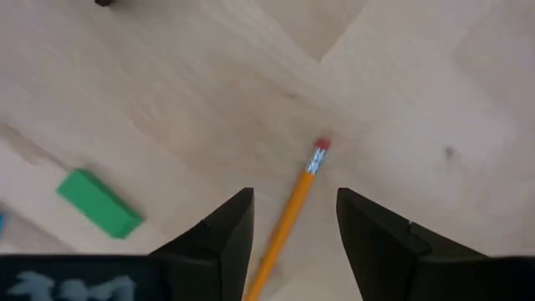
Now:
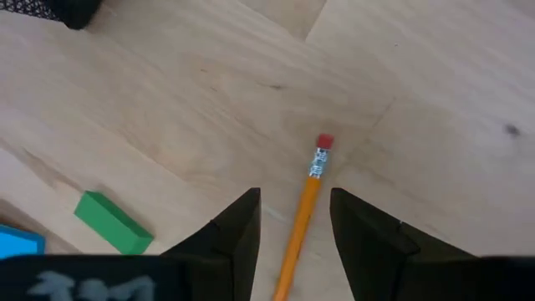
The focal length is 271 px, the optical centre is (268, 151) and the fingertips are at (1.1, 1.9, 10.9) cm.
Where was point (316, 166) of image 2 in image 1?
[313, 164]
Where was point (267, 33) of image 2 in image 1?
[290, 51]
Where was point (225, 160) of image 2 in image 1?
[231, 151]
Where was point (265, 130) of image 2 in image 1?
[273, 129]
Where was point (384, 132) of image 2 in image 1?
[368, 142]
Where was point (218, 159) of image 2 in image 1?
[225, 149]
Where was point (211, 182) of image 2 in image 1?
[214, 169]
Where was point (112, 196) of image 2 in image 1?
[102, 174]
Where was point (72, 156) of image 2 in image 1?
[60, 130]
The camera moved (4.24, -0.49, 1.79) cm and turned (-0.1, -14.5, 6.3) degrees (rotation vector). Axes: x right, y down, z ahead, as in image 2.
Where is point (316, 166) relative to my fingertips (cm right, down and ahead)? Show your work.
In image 1: (313, 164)
Lens distortion: small
Without the rotation = (313, 164) rotated by (0.1, 14.5, -6.3) degrees = (389, 155)
Parallax in x = 389 - 316 = 73 px
Pixels from centre = 389 - 268 = 121 px
Depth = (focal length × move right - pixels from centre × move ahead) / parallax = (271 × 4.24 - 121 × 1.79) / 73 = (1149.04 - 216.59) / 73 = 932.45 / 73 = 12.8 cm
Right of the camera = (x - centre x) × depth / focal length = (316 - 268) × 12.8 / 271 = 2.3 cm
Down from the camera = (y - centre y) × depth / focal length = (166 - 151) × 12.8 / 271 = 0.7 cm
From the fingertips = (right, down, depth) - fingertips = (2.3, 0.7, 12.8) - (1.1, 1.9, 10.9) = (1.2, -1.2, 1.9) cm
Is that point where the fingertips would close? no
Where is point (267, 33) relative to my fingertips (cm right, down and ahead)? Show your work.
In image 1: (290, 51)
Lens distortion: small
Without the rotation = (290, 51) rotated by (0.1, 14.5, -6.3) degrees = (350, 40)
Parallax in x = 350 - 267 = 83 px
Pixels from centre = 350 - 268 = 82 px
Depth = (focal length × move right - pixels from centre × move ahead) / parallax = (271 × 4.24 - 82 × 1.79) / 83 = (1149.04 - 146.78) / 83 = 1002.26 / 83 = 12.1 cm
Right of the camera = (x - centre x) × depth / focal length = (267 - 268) × 12.1 / 271 = 0.0 cm
Down from the camera = (y - centre y) × depth / focal length = (33 - 151) × 12.1 / 271 = -5.3 cm
From the fingertips = (right, down, depth) - fingertips = (0.0, -5.3, 12.1) - (1.1, 1.9, 10.9) = (-1.1, -7.2, 1.2) cm
Is that point where the fingertips would close? no
